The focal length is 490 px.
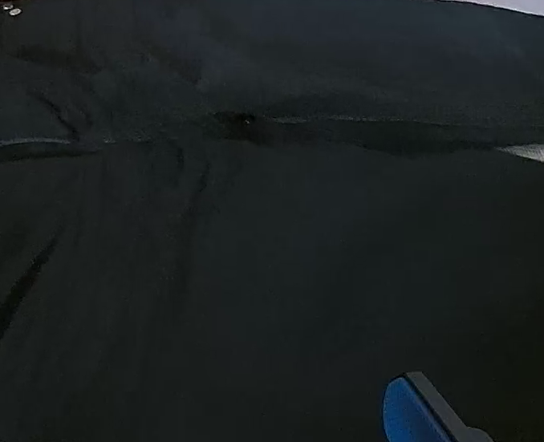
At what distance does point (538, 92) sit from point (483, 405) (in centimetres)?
26.6

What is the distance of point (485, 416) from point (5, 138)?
0.964ft

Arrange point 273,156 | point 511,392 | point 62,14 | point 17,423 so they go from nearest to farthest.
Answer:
1. point 17,423
2. point 511,392
3. point 273,156
4. point 62,14

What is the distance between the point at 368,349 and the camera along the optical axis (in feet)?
0.705

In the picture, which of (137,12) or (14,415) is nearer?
(14,415)

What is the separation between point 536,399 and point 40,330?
23.7 cm

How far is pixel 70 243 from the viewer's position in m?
0.225

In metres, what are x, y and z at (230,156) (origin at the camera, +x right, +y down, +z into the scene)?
(-0.022, -0.035, 0.267)

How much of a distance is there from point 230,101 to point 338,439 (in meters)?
0.187

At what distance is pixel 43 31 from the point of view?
1.077ft

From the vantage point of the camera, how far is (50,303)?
20.6 centimetres

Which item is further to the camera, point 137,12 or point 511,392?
point 137,12

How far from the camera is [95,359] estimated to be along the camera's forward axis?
19.5 centimetres

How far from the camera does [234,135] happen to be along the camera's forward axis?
27.7 cm

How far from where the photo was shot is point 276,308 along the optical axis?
0.221 metres

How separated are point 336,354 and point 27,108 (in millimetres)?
224

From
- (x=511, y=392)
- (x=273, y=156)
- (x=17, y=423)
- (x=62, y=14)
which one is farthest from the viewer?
(x=62, y=14)

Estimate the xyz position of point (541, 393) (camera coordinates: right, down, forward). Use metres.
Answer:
(0.136, 0.081, 0.207)

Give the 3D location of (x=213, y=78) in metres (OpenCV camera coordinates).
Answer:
(-0.034, -0.087, 0.290)

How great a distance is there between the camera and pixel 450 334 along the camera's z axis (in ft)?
0.731

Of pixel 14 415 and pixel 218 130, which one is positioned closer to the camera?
pixel 14 415

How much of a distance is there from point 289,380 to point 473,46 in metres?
0.322

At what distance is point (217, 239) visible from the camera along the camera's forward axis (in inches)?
9.34
